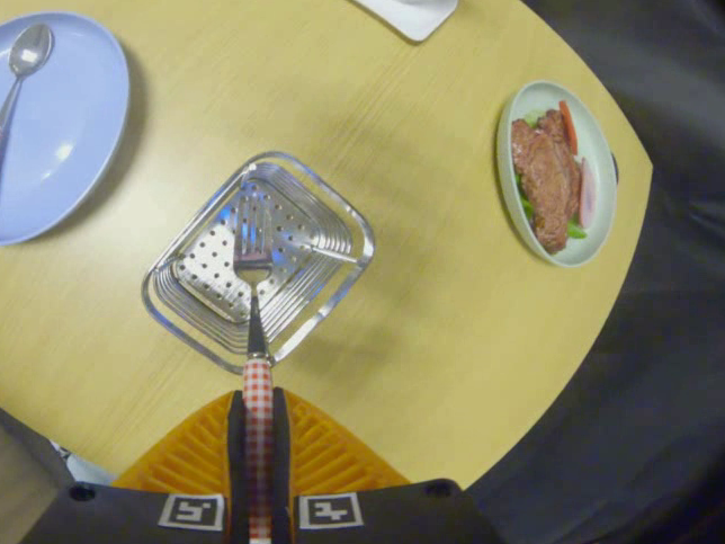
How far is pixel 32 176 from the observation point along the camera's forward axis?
7.29 inches

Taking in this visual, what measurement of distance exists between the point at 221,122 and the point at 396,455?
397mm

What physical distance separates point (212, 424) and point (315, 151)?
0.761ft

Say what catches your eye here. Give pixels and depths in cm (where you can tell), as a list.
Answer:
- fork (254, 282)
- blue plate (77, 113): 18.8 cm
- bench (257, 45): 23.6 cm
- wire cutlery holder (324, 208)

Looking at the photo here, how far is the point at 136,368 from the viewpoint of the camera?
0.799 ft

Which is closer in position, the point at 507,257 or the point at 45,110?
the point at 45,110

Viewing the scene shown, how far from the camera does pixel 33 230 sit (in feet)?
0.585

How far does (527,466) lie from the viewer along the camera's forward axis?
0.477 meters

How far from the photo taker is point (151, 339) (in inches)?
9.65

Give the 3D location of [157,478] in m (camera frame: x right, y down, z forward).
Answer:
(-0.049, 0.065, 0.072)

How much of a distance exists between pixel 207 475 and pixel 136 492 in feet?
0.074

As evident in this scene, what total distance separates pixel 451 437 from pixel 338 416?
15.1 centimetres

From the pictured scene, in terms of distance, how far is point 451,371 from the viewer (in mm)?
346

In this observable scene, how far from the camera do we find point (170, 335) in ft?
0.819

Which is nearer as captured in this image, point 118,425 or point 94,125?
point 94,125

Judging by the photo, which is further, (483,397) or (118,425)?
(483,397)

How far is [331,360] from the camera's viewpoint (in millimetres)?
300

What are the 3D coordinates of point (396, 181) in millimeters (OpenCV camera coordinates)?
(30, -83, 294)
